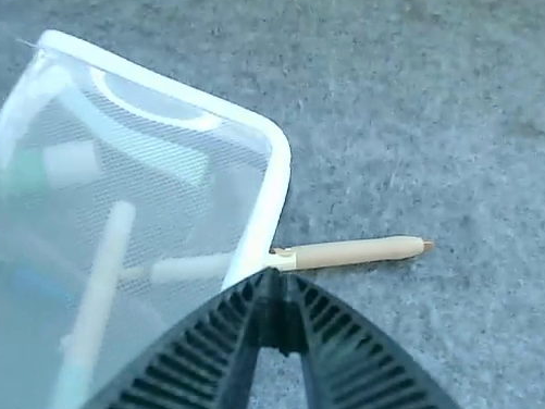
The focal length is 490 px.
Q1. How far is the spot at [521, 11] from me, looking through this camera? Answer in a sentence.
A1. The spot at [521, 11] lies at roughly 321 millimeters from the camera.

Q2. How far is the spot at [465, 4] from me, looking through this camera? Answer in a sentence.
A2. The spot at [465, 4] lies at roughly 320 millimeters from the camera.

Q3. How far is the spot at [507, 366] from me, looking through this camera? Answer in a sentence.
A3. The spot at [507, 366] lies at roughly 217 millimeters from the camera.

